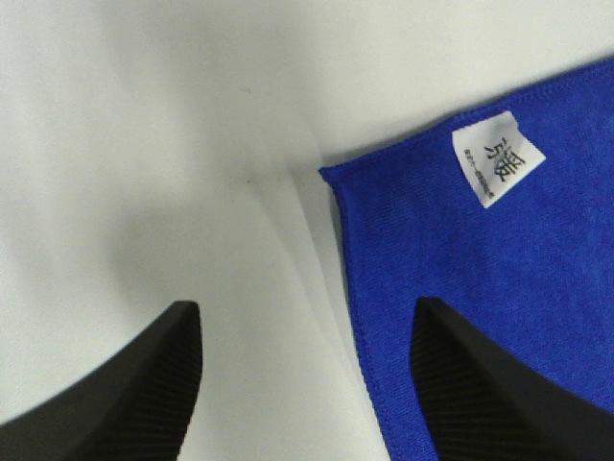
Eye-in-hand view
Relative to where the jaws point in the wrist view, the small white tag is 0.026 m up.
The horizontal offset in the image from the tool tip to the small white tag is 0.076 m right.
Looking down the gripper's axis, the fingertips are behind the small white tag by 0.080 m.
